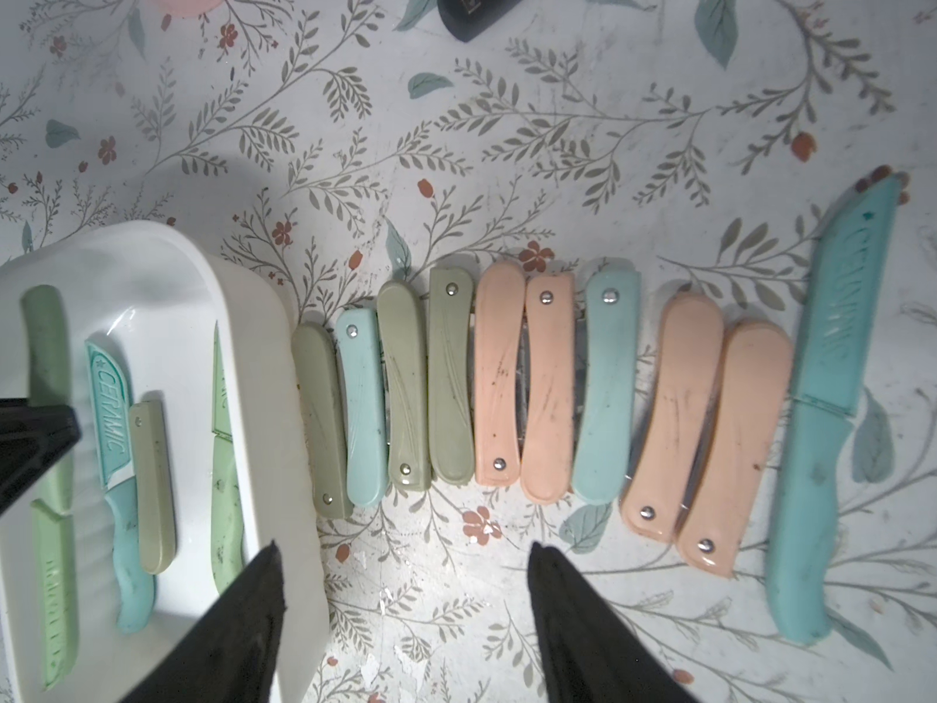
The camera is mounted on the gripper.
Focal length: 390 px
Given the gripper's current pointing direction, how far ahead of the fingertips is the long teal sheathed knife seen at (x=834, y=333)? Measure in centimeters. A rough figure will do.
8 cm
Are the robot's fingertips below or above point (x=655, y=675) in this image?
above
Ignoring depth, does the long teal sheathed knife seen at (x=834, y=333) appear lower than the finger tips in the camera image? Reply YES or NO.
NO
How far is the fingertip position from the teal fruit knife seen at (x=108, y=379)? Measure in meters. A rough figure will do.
0.25 m
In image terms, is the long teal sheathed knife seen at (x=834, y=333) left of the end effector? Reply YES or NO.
NO
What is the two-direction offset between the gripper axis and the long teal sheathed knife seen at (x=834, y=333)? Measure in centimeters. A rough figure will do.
16 cm to the right, then 2 cm up
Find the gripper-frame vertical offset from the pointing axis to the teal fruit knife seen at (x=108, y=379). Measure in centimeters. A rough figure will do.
4 cm down
